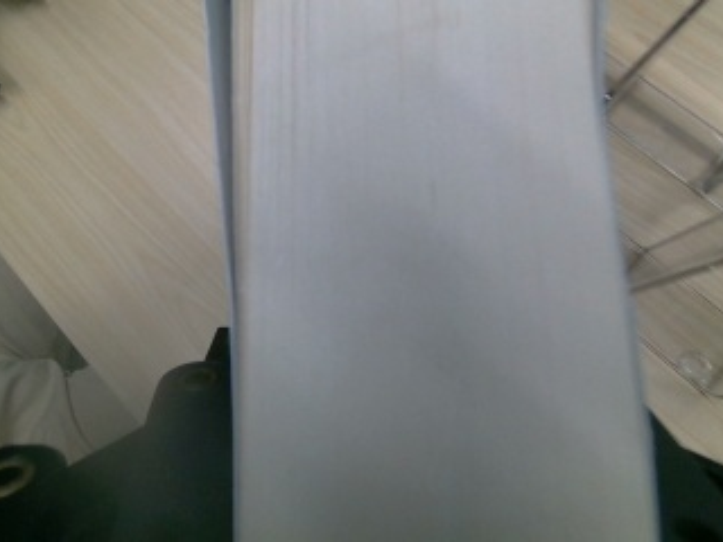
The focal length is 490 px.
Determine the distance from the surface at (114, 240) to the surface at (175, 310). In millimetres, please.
68 millimetres

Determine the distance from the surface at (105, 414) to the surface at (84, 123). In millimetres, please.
226 millimetres

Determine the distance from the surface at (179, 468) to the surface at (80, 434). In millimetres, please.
373 millimetres

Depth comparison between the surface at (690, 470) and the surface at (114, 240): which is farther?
The surface at (114, 240)

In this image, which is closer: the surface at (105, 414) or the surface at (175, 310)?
The surface at (175, 310)

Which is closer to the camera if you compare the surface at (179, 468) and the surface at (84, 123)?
The surface at (179, 468)

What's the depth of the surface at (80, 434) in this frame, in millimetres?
364 millimetres

